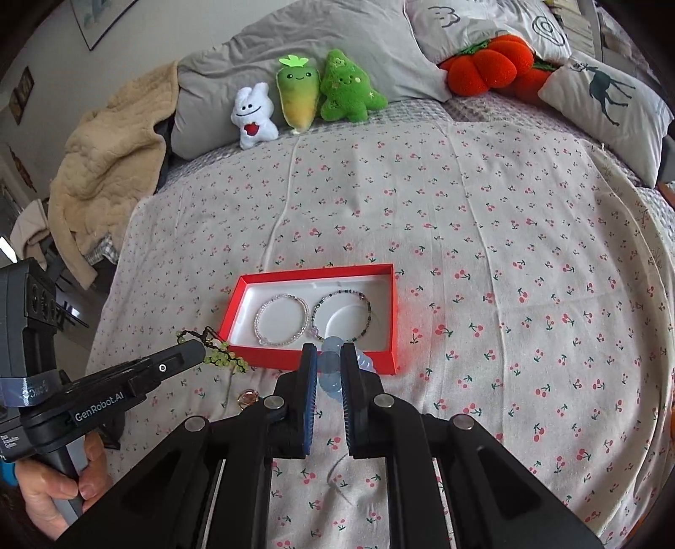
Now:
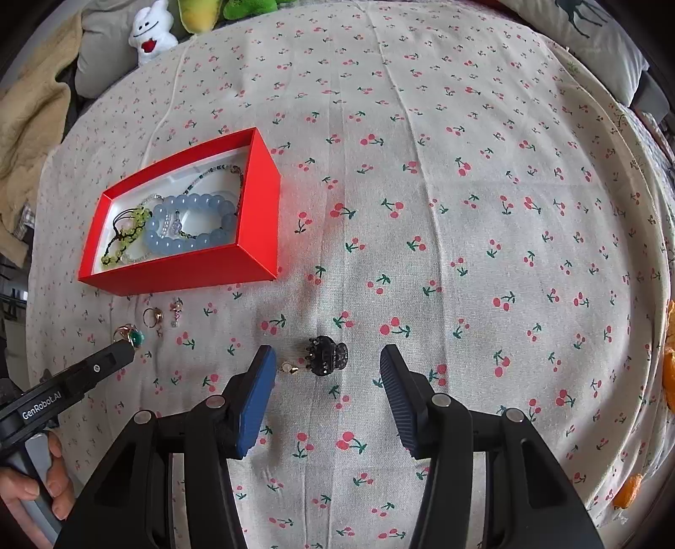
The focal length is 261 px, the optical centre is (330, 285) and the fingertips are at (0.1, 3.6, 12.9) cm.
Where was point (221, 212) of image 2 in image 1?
[362, 323]
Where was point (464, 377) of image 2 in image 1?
[513, 442]
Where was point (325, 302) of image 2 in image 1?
[430, 392]
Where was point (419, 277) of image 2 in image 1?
[490, 377]
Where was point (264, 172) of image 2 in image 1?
[394, 298]
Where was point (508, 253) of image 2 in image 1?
[548, 357]
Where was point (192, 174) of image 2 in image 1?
[334, 286]
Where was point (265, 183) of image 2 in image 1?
[395, 307]
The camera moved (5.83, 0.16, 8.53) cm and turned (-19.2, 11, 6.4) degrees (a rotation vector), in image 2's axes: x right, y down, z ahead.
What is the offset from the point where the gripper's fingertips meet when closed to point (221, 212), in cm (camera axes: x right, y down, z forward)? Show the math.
Match in image 1: (362, 323)
Lens distortion: too large to triangulate
Depth by eye ≈ 15.4 cm
Right of the camera ≈ -7.1 cm
Down from the camera ≈ -4.8 cm
From the fingertips = (right, down, depth) - fingertips = (-7.1, -4.8, 15.4) - (0.1, 3.6, 12.9) = (-7.2, -8.4, 2.5) cm
Between the fingers? no
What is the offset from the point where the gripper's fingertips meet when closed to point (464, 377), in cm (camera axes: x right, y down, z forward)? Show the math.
Match in image 1: (513, 442)
Lens distortion: too large to triangulate
Depth by eye ≈ 14.6 cm
Right of the camera ≈ 8.7 cm
Down from the camera ≈ 6.0 cm
From the fingertips = (right, down, depth) - fingertips = (8.7, 6.0, 14.6) - (0.1, 3.6, 12.9) = (8.6, 2.4, 1.7) cm
Between the fingers? no
